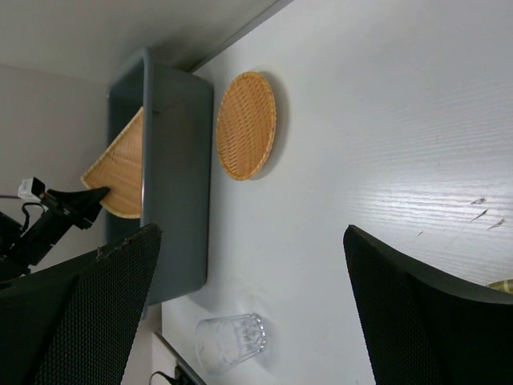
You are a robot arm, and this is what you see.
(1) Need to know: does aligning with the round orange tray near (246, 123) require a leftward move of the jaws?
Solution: Yes
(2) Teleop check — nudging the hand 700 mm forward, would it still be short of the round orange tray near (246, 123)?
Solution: No
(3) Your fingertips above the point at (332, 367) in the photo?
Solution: Yes
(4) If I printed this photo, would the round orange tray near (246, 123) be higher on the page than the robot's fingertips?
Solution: Yes
